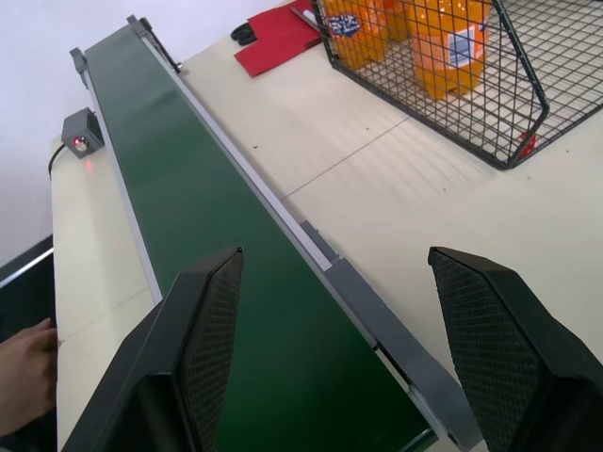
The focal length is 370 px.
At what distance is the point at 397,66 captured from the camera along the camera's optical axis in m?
0.411

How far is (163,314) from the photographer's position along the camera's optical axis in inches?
2.68

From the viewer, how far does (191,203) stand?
0.258 m

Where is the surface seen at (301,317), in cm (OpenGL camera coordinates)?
(0.0, -4.3, -17.9)

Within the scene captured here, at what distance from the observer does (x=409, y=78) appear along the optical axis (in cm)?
38.6

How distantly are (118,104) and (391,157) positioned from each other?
0.980ft

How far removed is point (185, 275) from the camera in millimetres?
78

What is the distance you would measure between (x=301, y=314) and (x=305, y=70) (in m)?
0.372

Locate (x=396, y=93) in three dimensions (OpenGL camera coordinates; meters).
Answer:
(0.096, 0.136, -0.375)

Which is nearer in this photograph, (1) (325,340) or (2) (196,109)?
(1) (325,340)

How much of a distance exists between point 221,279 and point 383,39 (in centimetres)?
41.4

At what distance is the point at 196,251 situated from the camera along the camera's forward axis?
0.228 metres

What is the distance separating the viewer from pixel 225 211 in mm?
242

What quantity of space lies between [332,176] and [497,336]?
11.08 inches

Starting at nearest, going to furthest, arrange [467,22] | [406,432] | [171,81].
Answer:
[406,432] → [467,22] → [171,81]

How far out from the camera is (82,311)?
1.160ft

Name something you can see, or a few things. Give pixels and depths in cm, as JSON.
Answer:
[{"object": "small sensor box", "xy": [81, 137], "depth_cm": 51.0}]
